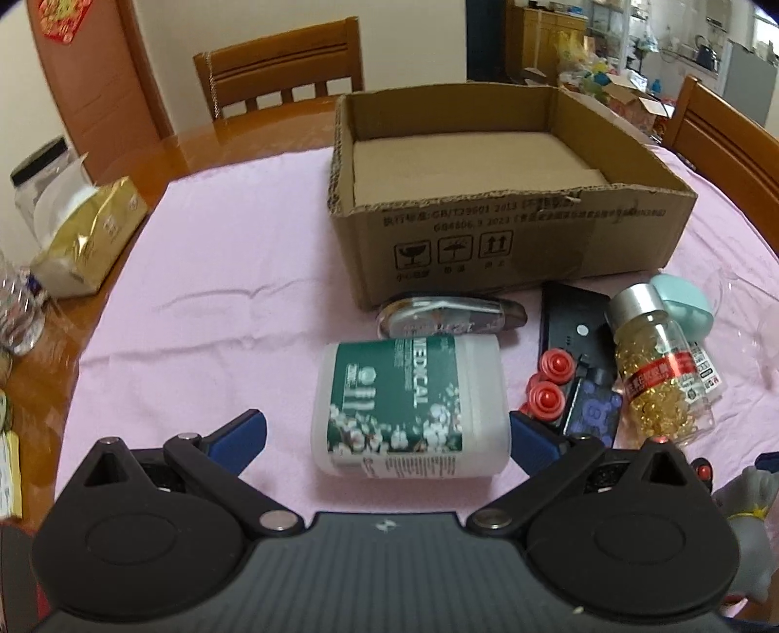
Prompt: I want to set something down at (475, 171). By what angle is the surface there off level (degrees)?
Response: approximately 4°

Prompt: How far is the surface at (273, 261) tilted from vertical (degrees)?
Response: approximately 90°

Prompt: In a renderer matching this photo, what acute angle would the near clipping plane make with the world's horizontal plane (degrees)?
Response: approximately 39°

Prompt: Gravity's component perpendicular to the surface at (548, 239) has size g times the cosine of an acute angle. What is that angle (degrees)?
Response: approximately 90°

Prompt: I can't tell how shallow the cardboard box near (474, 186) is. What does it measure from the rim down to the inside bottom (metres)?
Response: approximately 0.06 metres

